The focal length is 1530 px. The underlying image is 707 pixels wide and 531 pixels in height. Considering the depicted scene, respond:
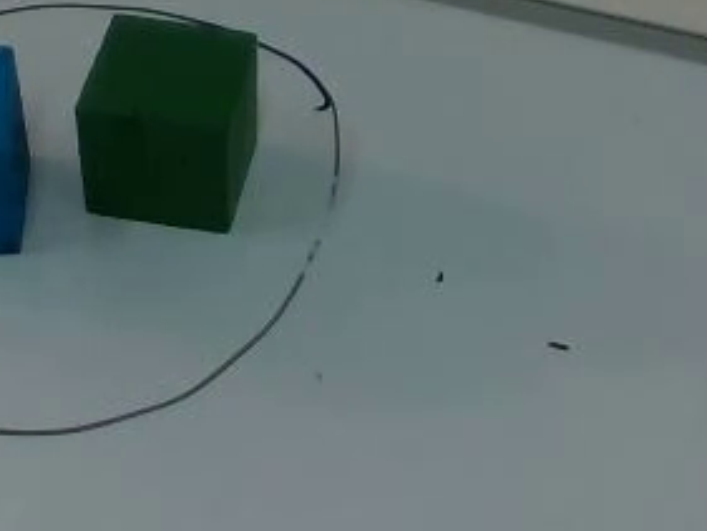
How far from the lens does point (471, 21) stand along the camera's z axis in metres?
0.591

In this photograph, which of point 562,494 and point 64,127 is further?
point 64,127

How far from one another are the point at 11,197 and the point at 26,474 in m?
0.091

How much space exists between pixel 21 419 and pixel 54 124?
0.132 m

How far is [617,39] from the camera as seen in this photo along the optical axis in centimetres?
58.7

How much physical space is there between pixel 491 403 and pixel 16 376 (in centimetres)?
14.5

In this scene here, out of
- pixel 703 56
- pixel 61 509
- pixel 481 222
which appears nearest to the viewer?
pixel 61 509

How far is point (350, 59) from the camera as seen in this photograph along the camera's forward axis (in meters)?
0.573

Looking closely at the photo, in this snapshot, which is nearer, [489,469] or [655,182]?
[489,469]

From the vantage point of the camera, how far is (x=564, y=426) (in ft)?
1.514

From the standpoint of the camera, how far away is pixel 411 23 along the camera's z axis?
0.588 meters

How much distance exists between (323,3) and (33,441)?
0.229 metres

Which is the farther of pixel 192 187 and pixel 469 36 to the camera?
pixel 469 36

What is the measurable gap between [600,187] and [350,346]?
0.113m

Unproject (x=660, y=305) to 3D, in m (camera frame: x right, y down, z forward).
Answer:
(0.097, 0.013, 0.496)

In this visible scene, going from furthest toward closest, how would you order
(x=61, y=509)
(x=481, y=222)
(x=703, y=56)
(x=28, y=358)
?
(x=703, y=56) > (x=481, y=222) > (x=28, y=358) > (x=61, y=509)

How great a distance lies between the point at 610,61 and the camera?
57.8cm

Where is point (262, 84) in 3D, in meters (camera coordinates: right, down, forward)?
(-0.033, -0.066, 0.561)

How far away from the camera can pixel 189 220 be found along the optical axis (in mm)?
504

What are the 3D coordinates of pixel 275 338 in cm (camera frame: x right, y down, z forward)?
(-2.4, 2.3, 47.9)

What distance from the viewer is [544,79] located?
0.570 m

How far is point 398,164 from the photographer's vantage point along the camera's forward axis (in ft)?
1.757

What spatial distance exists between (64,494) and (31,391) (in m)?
0.040
